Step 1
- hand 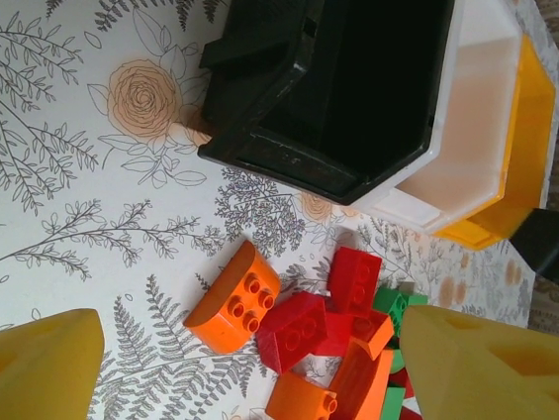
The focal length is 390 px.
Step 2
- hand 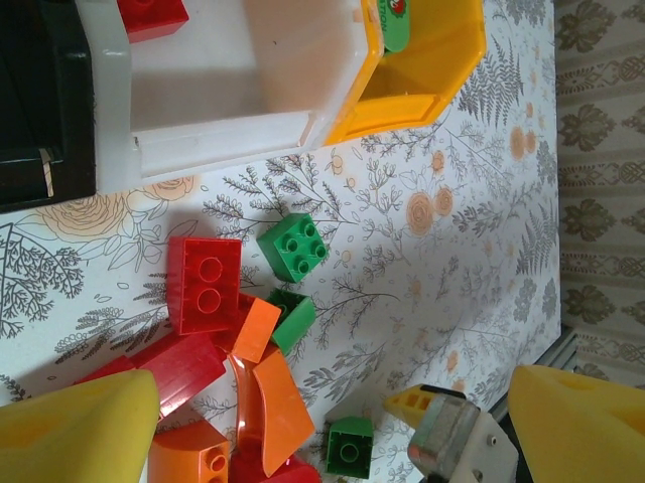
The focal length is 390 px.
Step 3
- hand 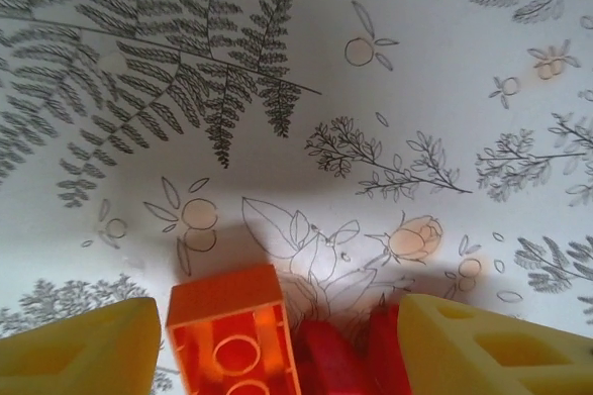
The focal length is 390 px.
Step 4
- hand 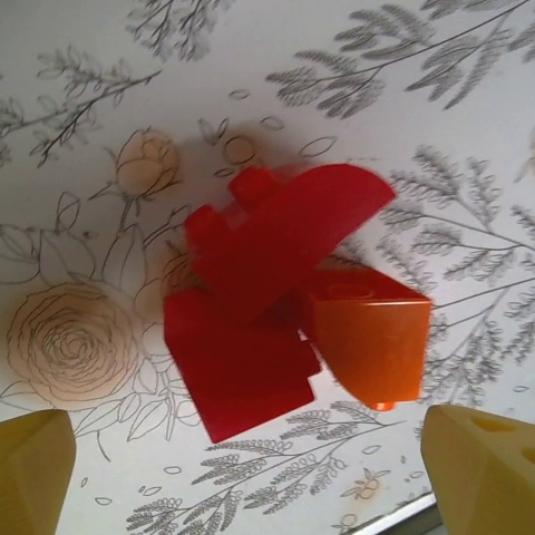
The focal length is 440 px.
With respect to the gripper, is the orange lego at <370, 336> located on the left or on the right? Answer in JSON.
{"value": "right"}
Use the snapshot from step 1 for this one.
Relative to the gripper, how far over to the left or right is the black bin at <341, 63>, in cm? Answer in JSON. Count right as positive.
{"right_cm": 6.7}
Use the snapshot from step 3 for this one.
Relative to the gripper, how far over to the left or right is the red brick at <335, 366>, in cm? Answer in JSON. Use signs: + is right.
{"right_cm": 1.7}
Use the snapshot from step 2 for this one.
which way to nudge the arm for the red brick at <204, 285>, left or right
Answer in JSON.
{"value": "left"}
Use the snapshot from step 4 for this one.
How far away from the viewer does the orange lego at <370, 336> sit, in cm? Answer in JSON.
{"value_cm": 10.9}
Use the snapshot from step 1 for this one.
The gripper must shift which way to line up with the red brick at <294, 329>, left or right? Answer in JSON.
{"value": "right"}
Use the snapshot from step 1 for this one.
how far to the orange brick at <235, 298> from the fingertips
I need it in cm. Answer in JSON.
{"value_cm": 12.8}
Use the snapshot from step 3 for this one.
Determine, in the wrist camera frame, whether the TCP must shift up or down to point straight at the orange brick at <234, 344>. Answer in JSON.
{"value": "down"}
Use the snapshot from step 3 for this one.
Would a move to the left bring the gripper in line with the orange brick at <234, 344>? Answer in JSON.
{"value": true}
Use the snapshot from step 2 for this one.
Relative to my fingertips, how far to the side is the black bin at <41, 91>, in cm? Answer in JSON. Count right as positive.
{"right_cm": -9.9}
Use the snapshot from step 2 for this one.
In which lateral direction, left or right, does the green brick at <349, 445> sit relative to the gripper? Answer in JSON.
{"value": "right"}
